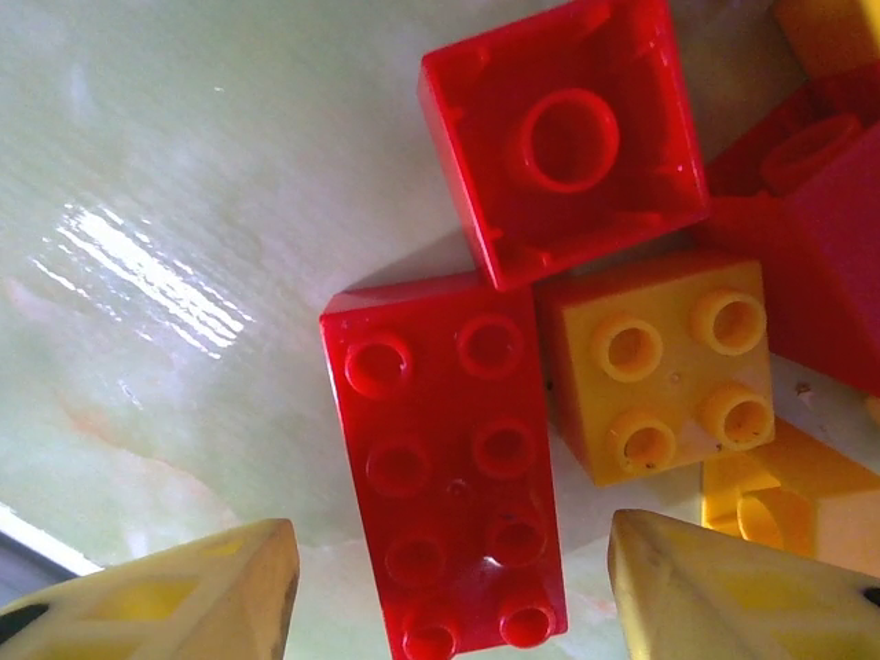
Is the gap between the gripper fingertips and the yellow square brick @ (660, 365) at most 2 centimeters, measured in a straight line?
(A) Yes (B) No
B
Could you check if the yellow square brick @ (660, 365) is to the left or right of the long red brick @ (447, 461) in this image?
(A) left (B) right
B
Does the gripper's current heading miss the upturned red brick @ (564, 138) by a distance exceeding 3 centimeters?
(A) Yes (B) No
A
